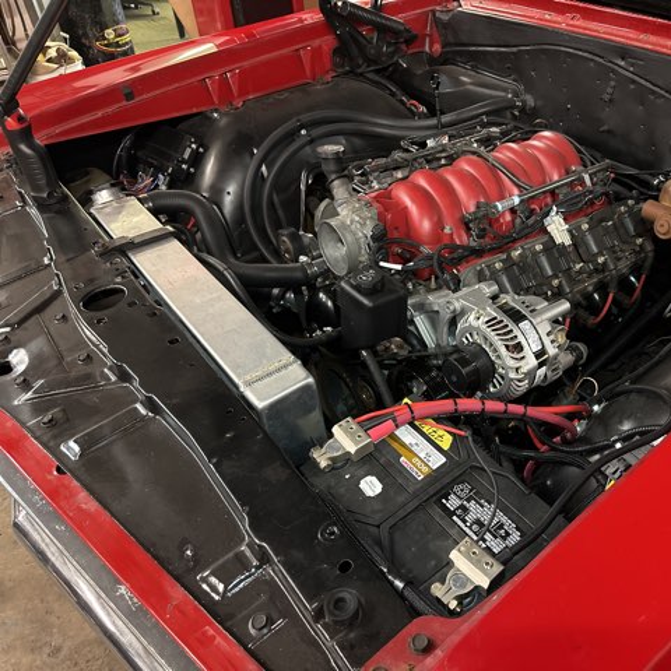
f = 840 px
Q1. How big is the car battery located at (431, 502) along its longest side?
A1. It's about 24 centimetres long.

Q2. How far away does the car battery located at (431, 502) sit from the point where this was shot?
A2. 76 centimetres, roughly.

